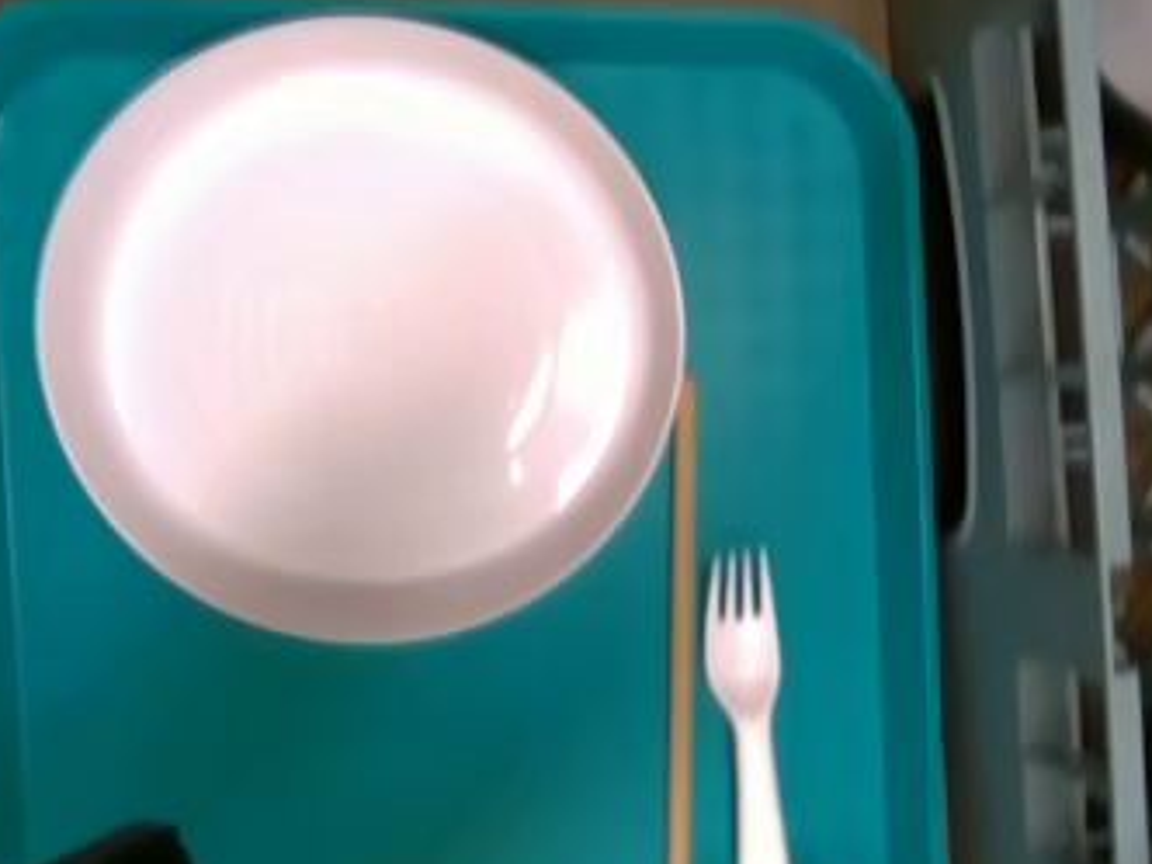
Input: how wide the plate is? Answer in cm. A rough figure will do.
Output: 19
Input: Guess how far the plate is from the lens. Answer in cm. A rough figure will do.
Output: 35
